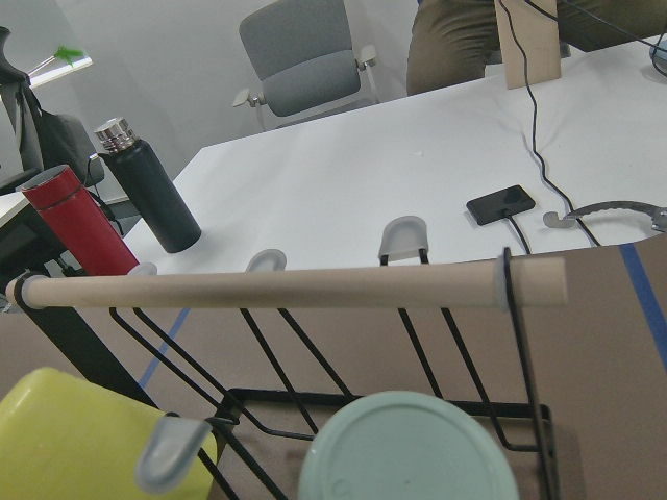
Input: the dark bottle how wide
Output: around 6.9 cm
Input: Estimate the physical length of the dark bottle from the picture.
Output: around 23.1 cm
